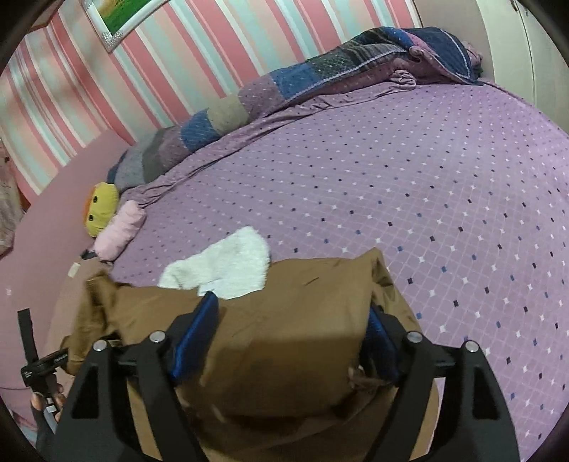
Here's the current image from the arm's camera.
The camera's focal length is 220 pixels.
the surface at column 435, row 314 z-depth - 201 millimetres
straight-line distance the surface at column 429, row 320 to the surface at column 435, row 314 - 10 millimetres
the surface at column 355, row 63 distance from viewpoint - 618 millimetres
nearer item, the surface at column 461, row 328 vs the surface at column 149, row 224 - The surface at column 461, row 328
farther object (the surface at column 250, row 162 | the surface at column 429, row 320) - The surface at column 250, row 162
